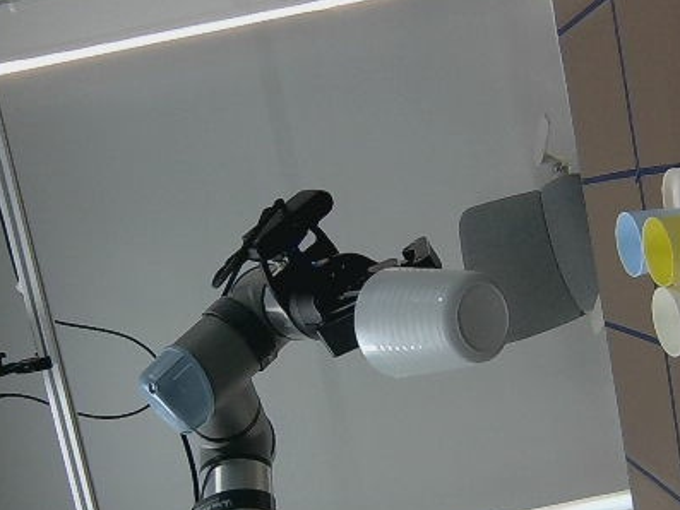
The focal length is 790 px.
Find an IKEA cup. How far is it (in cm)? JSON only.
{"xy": [668, 235], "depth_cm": 80.7}
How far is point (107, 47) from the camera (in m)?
2.33
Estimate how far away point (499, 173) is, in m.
2.39
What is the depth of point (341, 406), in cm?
244.5
